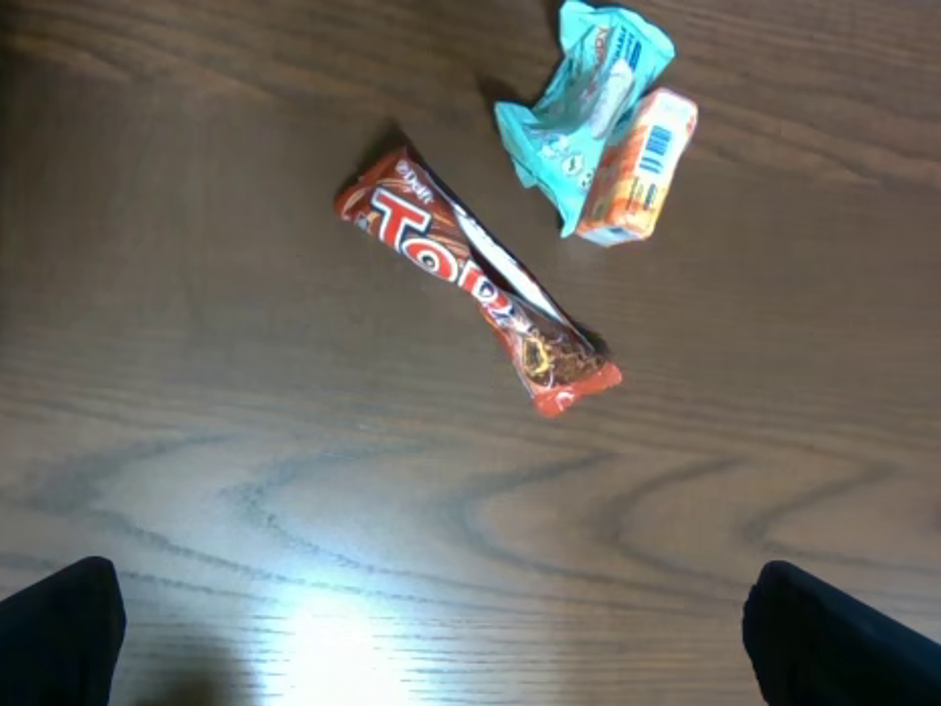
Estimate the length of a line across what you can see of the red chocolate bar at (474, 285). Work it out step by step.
Real size ≈ 16.6 cm
Opposite edges: (364, 172), (581, 395)
Size in pixels = sqrt((581 - 364)^2 + (395 - 172)^2) = 311 px
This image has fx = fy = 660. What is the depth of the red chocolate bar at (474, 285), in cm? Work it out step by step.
Distance = focal length * real size / size in pixels = 660 * 16.6 / 311 = 35.2 cm
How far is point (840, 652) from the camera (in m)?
0.075
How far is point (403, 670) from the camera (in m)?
0.372
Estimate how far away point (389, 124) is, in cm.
36.2
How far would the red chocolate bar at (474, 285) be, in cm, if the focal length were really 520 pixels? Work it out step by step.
Distance = focal length * real size / size in pixels = 520 * 16.6 / 311 = 27.8 cm
